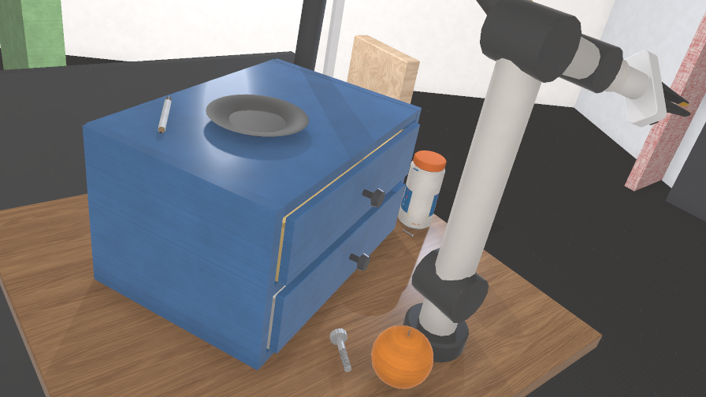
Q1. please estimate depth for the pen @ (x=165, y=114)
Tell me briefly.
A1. Maybe 765 millimetres.

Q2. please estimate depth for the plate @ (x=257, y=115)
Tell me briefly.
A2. Maybe 824 millimetres.

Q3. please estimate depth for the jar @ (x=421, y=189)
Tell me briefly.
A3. Maybe 1052 millimetres.

